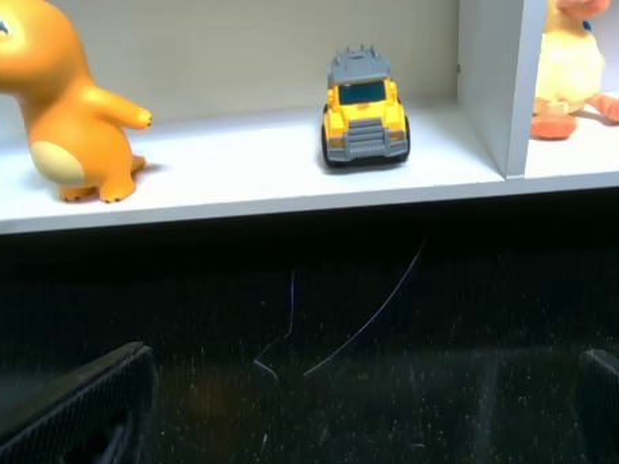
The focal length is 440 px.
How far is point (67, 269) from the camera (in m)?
0.43
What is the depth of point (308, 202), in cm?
30.6
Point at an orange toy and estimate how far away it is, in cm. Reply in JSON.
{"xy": [19, 51], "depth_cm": 25.5}
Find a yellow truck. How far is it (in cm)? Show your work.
Pixel: (366, 125)
Opposite edges: (324, 109), (400, 103)
Size in pixels = √((400 - 324)² + (109 - 103)²) = 76 px
True size ≈ 5.4 cm
Depth = focal length × true size / size in pixels = 440 × 5.4 / 76 = 31.3 cm
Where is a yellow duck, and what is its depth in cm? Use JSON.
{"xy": [569, 59], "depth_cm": 33.3}
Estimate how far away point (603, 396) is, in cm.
8.6
